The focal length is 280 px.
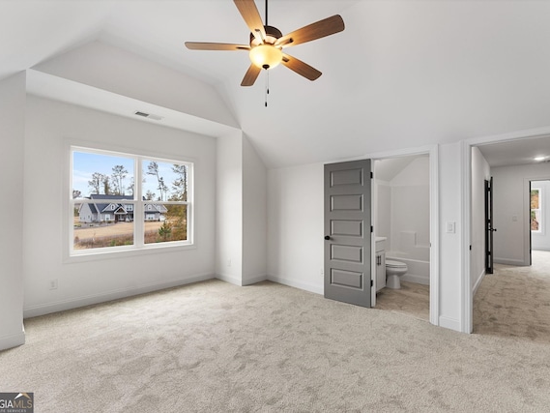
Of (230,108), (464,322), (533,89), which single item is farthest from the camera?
(230,108)

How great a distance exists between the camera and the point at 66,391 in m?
2.08

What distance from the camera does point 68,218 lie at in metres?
3.74

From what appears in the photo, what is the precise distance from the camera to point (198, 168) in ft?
16.8

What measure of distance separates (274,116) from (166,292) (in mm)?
3194

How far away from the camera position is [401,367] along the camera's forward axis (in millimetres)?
2342

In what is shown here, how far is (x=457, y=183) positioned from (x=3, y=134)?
470 centimetres

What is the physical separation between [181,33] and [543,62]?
338 cm

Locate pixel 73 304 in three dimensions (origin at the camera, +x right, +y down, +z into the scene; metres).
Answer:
(-2.67, 1.30, 3.75)

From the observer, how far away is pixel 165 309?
372cm

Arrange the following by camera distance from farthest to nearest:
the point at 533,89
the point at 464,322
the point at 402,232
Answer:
the point at 402,232 > the point at 464,322 > the point at 533,89

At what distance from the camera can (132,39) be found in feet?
10.3

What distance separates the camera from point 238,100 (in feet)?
13.6

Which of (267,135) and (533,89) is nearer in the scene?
(533,89)

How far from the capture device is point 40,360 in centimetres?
249

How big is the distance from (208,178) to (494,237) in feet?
23.1

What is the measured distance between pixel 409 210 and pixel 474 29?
13.0 feet

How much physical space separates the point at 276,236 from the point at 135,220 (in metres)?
2.38

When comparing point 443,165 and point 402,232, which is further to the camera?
point 402,232

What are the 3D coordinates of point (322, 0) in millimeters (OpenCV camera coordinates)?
(420, -1812, 2430)

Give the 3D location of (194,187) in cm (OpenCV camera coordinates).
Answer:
(-145, -35, 505)

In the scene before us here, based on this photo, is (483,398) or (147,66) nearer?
(483,398)

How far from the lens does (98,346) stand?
273 cm
